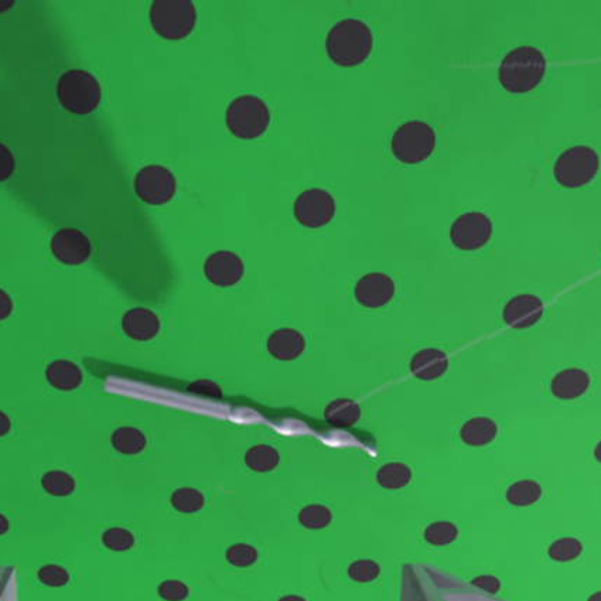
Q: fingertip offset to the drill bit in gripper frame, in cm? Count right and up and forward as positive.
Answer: (+0.5, +2.5, +3.6)
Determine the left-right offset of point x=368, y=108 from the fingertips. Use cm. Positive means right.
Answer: +3.1
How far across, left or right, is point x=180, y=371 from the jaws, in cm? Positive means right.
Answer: -0.7
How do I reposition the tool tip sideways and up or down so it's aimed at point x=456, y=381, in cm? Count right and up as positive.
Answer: (+5.7, +3.2)
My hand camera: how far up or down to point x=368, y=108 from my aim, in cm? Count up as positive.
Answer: +9.2
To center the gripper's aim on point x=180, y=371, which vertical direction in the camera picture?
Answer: up
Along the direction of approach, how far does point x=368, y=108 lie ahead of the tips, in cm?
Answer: 1.7
